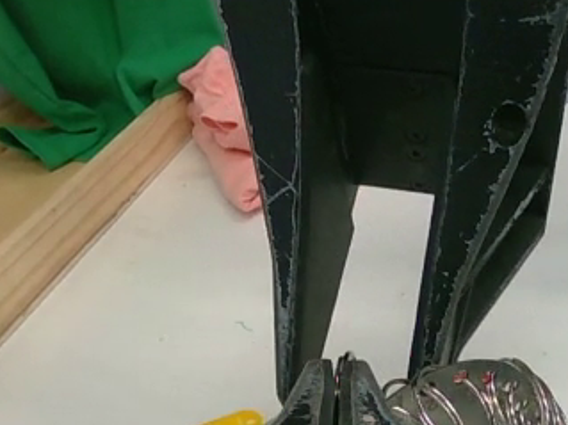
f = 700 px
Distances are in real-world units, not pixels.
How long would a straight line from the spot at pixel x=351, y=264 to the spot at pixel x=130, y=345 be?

167 millimeters.

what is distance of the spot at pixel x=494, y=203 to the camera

152 millimeters.

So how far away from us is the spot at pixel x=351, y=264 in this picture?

513 millimeters.

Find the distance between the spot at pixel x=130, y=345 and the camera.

482 millimeters.

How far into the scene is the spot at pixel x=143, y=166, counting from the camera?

681 millimeters.

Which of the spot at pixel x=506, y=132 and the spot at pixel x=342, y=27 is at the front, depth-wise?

The spot at pixel x=506, y=132.

